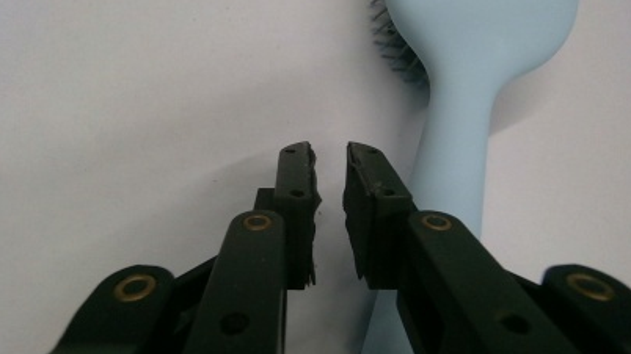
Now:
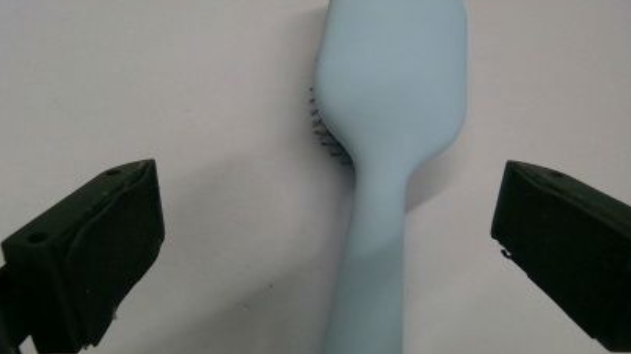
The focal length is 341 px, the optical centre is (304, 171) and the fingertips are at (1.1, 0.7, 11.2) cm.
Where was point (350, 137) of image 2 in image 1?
[427, 43]
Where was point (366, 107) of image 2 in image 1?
[451, 5]
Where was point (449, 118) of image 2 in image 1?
[554, 25]
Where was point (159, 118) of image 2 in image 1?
[194, 16]
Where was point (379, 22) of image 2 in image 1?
out of view
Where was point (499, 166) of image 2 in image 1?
[591, 95]
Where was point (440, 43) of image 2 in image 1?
out of view
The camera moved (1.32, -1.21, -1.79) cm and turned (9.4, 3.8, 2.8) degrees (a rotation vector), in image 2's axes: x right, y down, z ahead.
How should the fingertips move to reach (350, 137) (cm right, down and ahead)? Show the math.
Same point in image 1: (427, 43)
Lens distortion: small
With the camera's turn undone = (427, 43) rotated by (-9.4, -3.8, -2.8) degrees = (392, 101)
Disparity in x = 392 - 350 = 42 px
Pixels from centre = 392 - 304 = 88 px
Depth = (focal length * move right - pixels from centre * move ahead) / disparity = (341 * 1.32 - 88 * (-1.79)) / 42 = (450.12 - (-157.52)) / 42 = 607.64 / 42 = 14.5 cm
Right of the camera = (x - centre x) * depth / focal length = (350 - 304) * 14.5 / 341 = 2.0 cm
Down from the camera = (y - centre y) * depth / focal length = (137 - 171) * 14.5 / 341 = -1.4 cm
From the fingertips = (right, down, depth) - fingertips = (2.0, -1.4, 14.5) - (1.1, 0.7, 11.2) = (0.9, -2.1, 3.3) cm
If I closed now, would that point be between the fingertips? no
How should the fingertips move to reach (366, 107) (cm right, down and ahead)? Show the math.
Same point in image 1: (451, 5)
Lens distortion: small
With the camera's turn undone = (451, 5) rotated by (-9.4, -3.8, -2.8) degrees = (410, 67)
Disparity in x = 410 - 366 = 44 px
Pixels from centre = 410 - 304 = 106 px
Depth = (focal length * move right - pixels from centre * move ahead) / disparity = (341 * 1.32 - 106 * (-1.79)) / 44 = (450.12 - (-189.74)) / 44 = 639.86 / 44 = 14.5 cm
Right of the camera = (x - centre x) * depth / focal length = (366 - 304) * 14.5 / 341 = 2.6 cm
Down from the camera = (y - centre y) * depth / focal length = (107 - 171) * 14.5 / 341 = -2.7 cm
From the fingertips = (right, down, depth) - fingertips = (2.6, -2.7, 14.5) - (1.1, 0.7, 11.2) = (1.5, -3.4, 3.3) cm
If I closed now, would that point be between the fingertips? no
